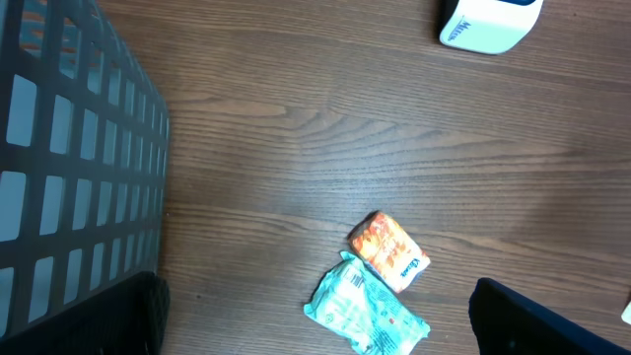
1. on the wrist cam picture how far up or down is the teal packet at x=356, y=307 from where the fingers aim
Down by 7.8 inches.
2. whats the distance to the small orange packet at x=382, y=243 from the gripper fingers
10.0 inches.
3. Could you tell me how far to the left or right the teal packet at x=356, y=307 is from the fingers?
Right by 1.7 inches.
4. How far does the hand have to reach forward to get level with the teal packet at x=356, y=307?
6.8 inches.
